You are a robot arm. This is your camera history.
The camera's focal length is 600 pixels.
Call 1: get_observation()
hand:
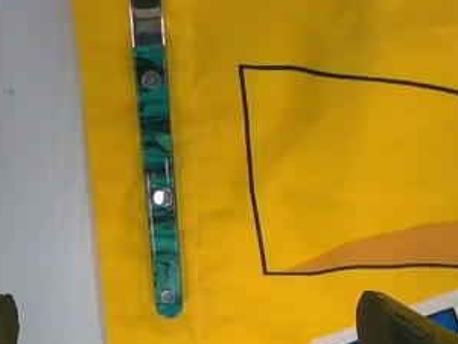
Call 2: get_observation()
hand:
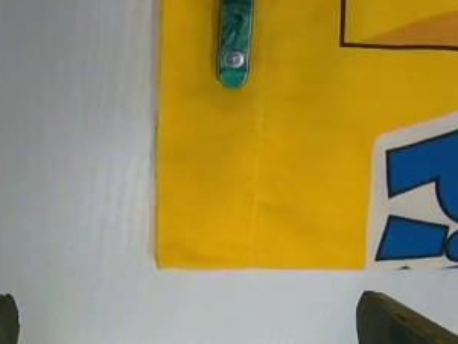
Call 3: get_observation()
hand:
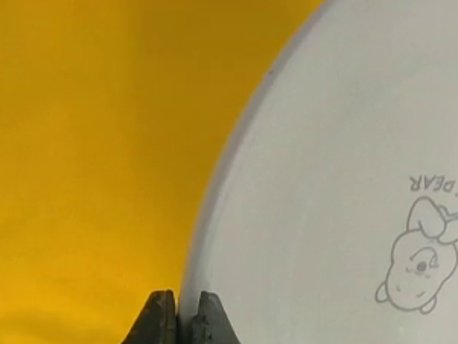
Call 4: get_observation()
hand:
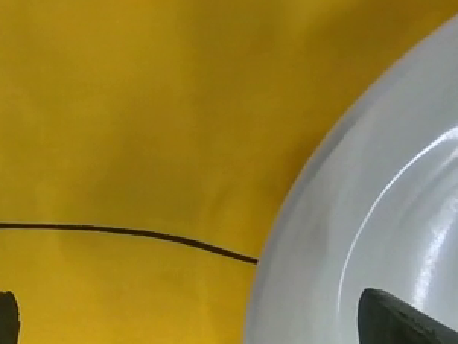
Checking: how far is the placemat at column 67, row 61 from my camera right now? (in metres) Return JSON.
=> {"answer_m": 0.153}
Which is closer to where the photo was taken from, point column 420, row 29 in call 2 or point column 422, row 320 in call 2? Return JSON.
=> {"answer": "point column 422, row 320 in call 2"}
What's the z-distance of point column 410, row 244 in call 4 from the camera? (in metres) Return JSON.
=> {"answer_m": 0.170}
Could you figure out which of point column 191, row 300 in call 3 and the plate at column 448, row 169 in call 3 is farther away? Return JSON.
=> {"answer": "plate at column 448, row 169 in call 3"}
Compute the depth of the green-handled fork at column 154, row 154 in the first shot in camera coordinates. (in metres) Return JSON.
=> {"answer_m": 0.230}
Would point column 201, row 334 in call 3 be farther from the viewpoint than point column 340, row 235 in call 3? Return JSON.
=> {"answer": false}
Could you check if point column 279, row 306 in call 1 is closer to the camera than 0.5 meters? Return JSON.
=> {"answer": true}
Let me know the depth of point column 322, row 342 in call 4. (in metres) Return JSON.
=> {"answer_m": 0.177}
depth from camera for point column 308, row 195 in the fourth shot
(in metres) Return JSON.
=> {"answer_m": 0.155}
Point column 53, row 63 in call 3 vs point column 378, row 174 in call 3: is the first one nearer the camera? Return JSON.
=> {"answer": false}
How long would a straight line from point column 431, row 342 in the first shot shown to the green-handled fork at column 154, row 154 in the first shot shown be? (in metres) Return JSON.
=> {"answer_m": 0.145}
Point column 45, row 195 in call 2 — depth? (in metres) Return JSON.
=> {"answer_m": 0.251}
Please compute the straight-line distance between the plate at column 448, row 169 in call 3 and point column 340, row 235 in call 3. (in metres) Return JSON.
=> {"answer_m": 0.043}
